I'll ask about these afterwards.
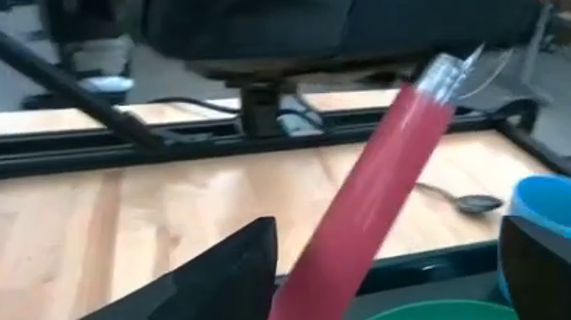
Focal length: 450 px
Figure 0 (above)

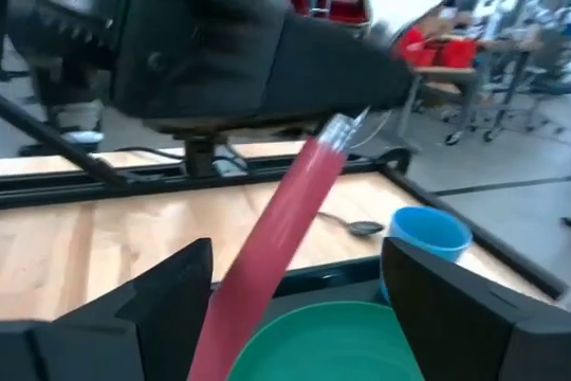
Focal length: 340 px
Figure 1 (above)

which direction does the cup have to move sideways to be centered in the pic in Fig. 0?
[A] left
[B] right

[A] left

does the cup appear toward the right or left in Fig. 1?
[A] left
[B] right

[B] right

